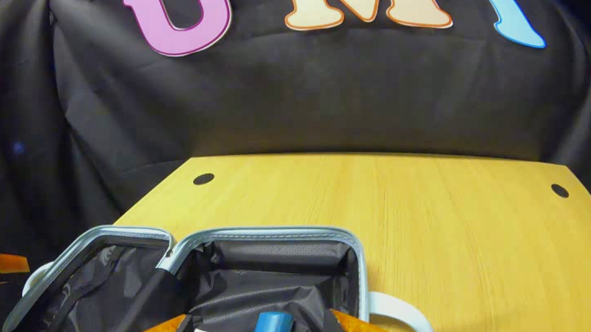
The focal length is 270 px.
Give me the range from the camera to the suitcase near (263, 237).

0.306 m

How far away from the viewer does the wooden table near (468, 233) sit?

0.349 m

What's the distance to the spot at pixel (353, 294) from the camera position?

0.234 m

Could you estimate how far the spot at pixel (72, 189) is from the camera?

0.609 m

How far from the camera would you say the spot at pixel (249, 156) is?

0.683 m

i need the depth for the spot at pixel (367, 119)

0.586 m

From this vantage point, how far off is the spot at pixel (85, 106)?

0.604 m

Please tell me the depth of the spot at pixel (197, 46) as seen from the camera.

0.531 m

